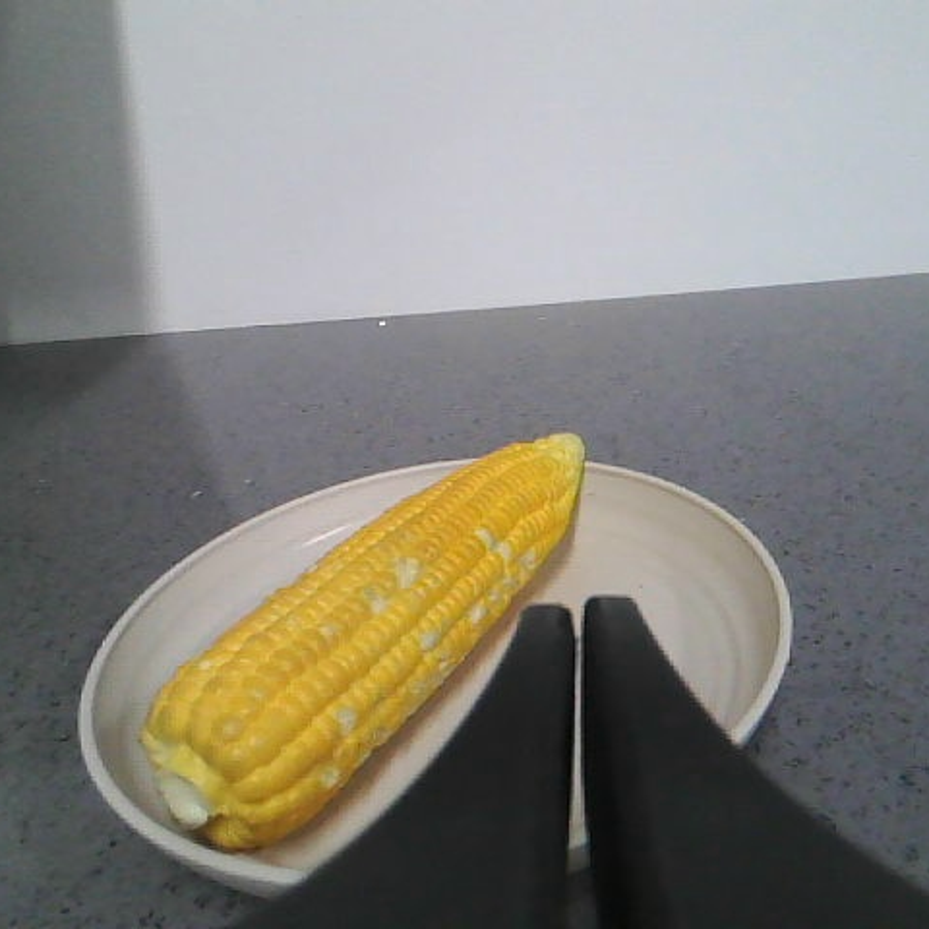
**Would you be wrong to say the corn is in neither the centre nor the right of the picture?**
no

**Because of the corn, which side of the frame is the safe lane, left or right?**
right

